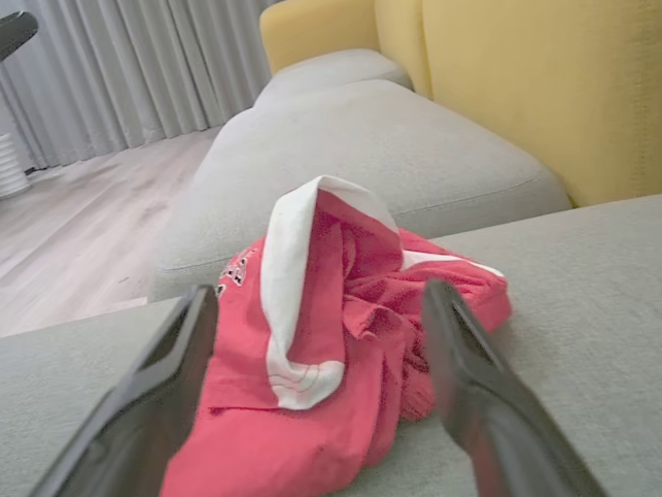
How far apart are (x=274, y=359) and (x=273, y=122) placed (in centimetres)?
98.3

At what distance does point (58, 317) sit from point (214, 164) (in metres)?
0.735

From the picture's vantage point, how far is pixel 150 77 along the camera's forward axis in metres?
3.546

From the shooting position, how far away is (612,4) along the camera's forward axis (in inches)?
20.64

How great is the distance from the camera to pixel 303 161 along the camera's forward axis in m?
0.808

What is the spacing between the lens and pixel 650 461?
0.208m

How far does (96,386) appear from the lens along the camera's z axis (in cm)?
33.4

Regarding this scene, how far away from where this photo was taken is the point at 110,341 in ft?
1.297

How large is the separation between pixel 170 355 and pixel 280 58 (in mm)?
2911

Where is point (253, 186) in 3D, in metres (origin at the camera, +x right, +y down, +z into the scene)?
(-0.116, -0.093, 0.758)

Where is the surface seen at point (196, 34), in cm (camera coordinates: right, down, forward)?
(-92.0, -145.6, 344.6)

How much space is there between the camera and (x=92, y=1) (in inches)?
131.29

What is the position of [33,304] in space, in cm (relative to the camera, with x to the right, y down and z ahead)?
(-89.1, 16.8, 147.9)

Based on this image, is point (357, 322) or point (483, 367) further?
point (357, 322)

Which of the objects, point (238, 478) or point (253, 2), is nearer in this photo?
point (238, 478)

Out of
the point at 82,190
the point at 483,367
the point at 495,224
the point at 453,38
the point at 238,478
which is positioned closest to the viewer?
the point at 483,367

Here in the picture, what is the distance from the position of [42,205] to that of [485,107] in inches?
97.11

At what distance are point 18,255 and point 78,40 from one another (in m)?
2.123

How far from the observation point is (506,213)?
63.4 centimetres

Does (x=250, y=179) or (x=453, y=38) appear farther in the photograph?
(x=453, y=38)

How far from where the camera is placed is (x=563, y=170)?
2.224 feet

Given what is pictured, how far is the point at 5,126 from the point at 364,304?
157.27 inches

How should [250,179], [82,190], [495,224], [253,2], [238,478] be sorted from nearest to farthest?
[238,478], [495,224], [250,179], [82,190], [253,2]
